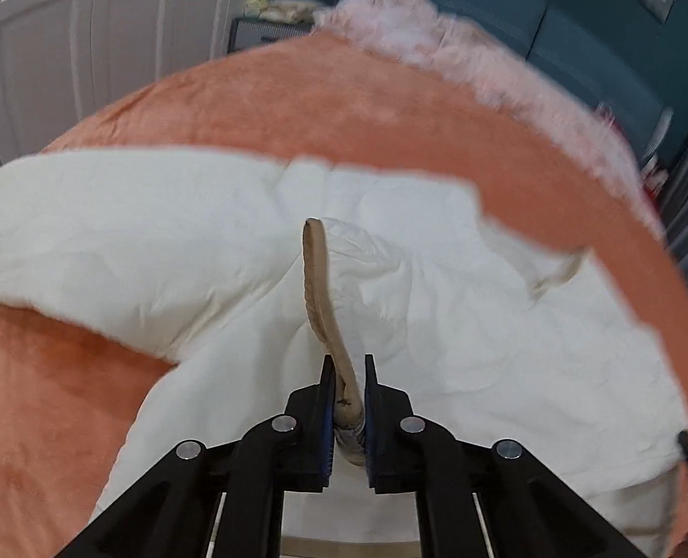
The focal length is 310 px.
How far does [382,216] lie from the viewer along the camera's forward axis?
0.806 ft

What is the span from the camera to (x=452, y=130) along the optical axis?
0.53m

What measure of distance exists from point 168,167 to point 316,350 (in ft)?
0.57

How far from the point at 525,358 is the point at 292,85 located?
1.706 ft

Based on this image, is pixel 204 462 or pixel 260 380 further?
pixel 260 380

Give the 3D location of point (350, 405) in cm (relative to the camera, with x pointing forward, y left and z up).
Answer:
(9.7, -0.2, -4.1)

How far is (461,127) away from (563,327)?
1.612 ft

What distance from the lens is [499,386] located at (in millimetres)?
186

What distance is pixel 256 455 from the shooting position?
2.45 inches

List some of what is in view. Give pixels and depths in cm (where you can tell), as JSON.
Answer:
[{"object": "orange blanket", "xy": [297, 104], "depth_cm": 40.7}, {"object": "fluffy pink throw", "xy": [425, 28], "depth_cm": 84.5}, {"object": "large cream garment", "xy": [144, 236], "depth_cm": 15.2}, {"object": "teal headboard", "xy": [602, 28]}]

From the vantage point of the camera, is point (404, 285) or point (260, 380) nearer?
point (260, 380)

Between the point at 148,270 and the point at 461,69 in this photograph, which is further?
the point at 461,69

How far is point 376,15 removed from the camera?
85.5 centimetres

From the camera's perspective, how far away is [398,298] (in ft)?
0.67

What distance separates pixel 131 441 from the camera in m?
0.11

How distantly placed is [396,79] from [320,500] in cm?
85.3

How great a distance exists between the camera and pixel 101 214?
152 mm

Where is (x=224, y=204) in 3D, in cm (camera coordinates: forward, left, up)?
(19.6, 8.0, 5.0)
